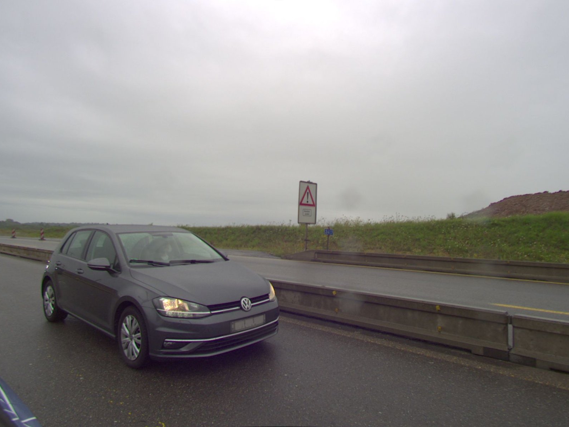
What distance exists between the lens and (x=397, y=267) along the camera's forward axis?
12201mm

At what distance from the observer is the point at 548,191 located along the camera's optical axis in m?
28.8

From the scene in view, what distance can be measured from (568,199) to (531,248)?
14482 millimetres

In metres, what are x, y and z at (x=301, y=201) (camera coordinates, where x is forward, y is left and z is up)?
(17.02, -0.83, 0.54)

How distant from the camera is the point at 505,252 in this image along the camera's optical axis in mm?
15943

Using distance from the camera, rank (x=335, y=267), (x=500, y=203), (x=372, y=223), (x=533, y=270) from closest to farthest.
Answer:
(x=533, y=270), (x=335, y=267), (x=372, y=223), (x=500, y=203)

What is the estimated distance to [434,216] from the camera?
21.7 metres

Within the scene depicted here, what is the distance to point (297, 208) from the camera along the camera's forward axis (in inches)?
666

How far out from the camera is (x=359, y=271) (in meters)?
11.4

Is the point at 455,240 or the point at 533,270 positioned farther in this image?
the point at 455,240

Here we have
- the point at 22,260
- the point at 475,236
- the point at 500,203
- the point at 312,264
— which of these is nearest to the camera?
the point at 312,264

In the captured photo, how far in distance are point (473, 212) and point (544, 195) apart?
5014 millimetres

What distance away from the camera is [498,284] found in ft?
32.9

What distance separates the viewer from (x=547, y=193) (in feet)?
91.8

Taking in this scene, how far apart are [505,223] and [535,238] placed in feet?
6.72

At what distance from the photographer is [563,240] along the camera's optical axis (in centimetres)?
1541

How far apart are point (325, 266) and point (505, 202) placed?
74.2ft

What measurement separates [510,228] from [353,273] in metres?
11.0

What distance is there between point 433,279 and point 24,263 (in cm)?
1568

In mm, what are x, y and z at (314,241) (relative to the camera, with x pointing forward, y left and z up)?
(24914, -2135, -1865)

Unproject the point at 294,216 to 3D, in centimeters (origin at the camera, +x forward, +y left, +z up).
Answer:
(1716, -52, -16)

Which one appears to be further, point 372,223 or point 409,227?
point 372,223
